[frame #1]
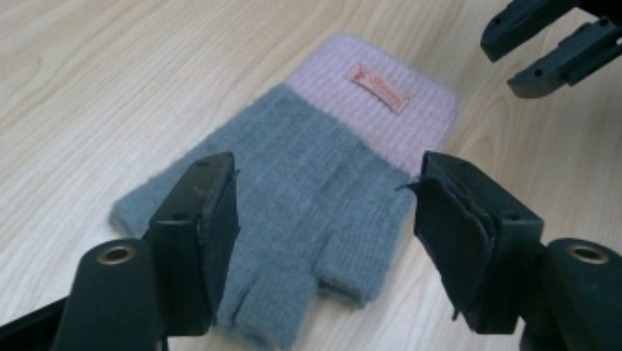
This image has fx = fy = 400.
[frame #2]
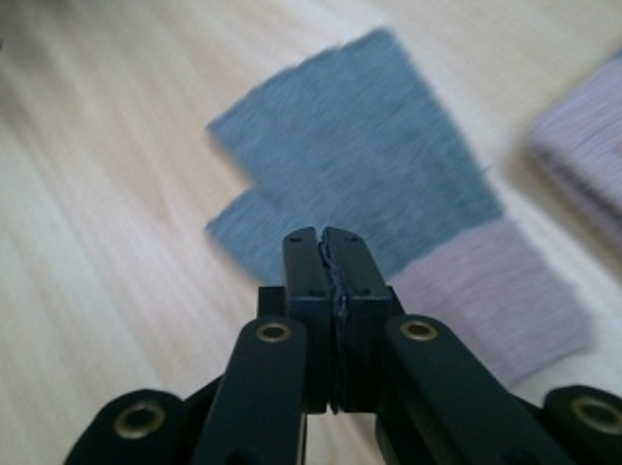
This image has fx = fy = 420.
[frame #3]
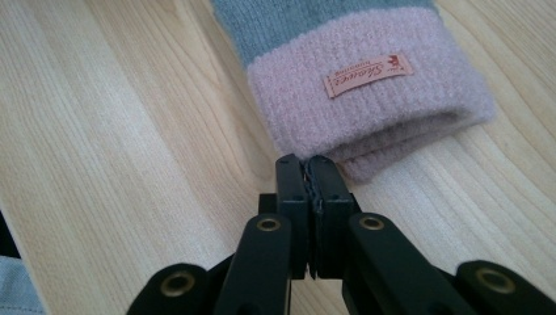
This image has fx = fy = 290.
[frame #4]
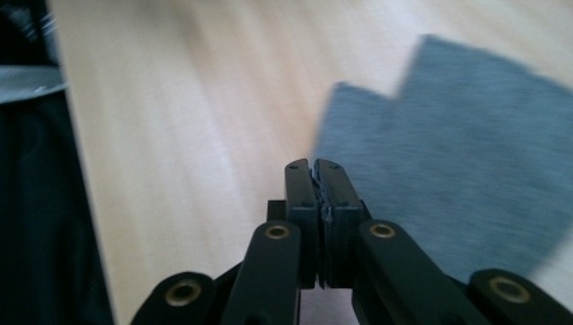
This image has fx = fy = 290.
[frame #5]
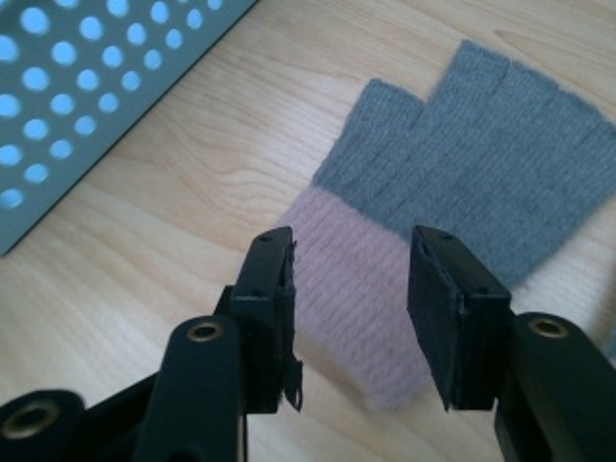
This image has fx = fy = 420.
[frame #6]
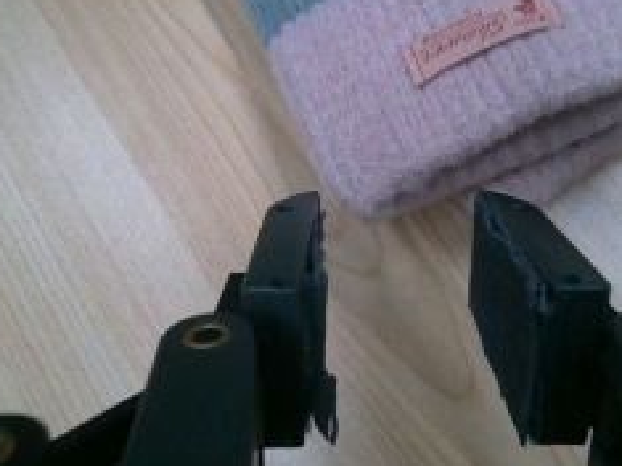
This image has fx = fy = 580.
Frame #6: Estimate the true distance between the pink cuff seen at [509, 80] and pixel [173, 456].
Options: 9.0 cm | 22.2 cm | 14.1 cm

9.0 cm

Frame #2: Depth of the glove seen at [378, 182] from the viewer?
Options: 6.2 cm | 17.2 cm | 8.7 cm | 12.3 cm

17.2 cm

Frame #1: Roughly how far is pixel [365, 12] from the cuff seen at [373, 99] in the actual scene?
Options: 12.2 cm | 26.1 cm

12.2 cm

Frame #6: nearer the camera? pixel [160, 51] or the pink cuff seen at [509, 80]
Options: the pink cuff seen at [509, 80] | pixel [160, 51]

the pink cuff seen at [509, 80]

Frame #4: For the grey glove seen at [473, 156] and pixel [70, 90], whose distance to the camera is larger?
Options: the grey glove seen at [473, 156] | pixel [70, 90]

pixel [70, 90]

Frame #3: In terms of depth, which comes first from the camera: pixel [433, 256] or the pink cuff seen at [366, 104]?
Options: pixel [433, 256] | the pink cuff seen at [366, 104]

the pink cuff seen at [366, 104]

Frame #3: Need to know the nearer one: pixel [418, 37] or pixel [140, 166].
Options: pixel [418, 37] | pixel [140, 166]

pixel [418, 37]

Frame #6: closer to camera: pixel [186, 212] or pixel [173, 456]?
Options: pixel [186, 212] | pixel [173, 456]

pixel [173, 456]

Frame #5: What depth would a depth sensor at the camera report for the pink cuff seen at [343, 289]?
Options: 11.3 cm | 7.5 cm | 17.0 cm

17.0 cm

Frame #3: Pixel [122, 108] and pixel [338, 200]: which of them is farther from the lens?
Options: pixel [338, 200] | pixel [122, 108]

pixel [122, 108]

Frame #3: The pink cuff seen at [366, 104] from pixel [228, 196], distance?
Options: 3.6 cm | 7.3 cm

7.3 cm

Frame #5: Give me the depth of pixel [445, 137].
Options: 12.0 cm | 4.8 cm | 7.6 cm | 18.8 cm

18.8 cm

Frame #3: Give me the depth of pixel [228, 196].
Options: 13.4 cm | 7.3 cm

13.4 cm

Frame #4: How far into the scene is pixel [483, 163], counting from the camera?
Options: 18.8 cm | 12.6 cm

12.6 cm

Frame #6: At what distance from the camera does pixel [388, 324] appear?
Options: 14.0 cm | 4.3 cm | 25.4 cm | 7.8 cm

14.0 cm

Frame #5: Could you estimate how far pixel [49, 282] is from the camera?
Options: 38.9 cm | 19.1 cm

19.1 cm

